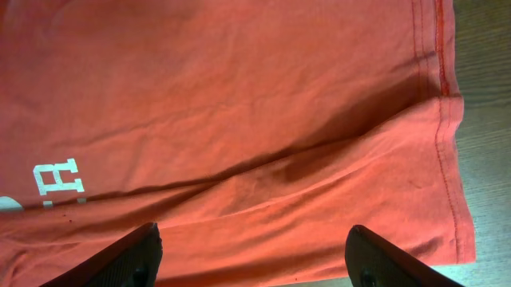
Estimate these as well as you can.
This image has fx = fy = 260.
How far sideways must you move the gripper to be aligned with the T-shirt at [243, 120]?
Left: 1.0 centimeters

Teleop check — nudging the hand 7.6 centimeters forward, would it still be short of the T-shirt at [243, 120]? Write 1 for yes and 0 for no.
1

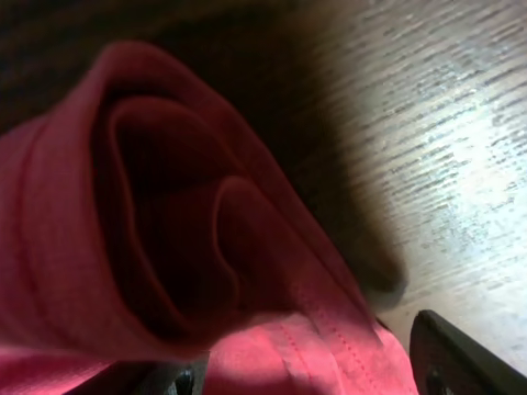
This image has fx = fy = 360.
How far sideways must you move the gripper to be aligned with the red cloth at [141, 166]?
Left: 3.1 centimeters

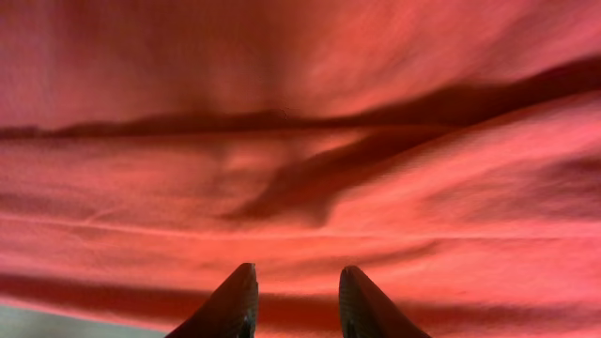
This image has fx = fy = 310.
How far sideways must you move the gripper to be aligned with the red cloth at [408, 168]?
Right: 4.1 centimeters

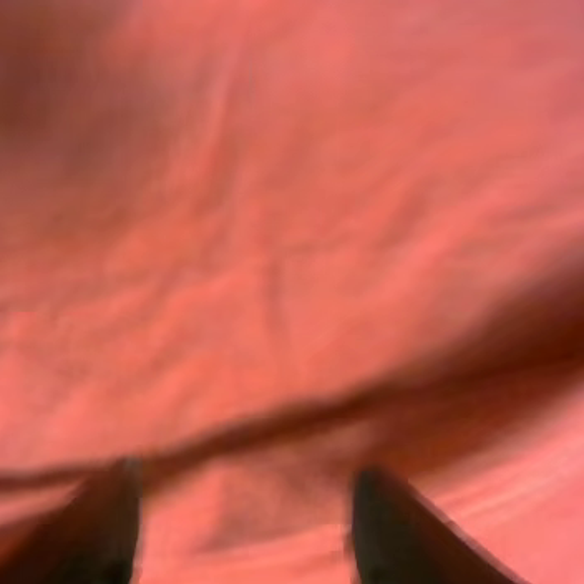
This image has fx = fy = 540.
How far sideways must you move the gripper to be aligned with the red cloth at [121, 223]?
Left: 4.2 centimeters

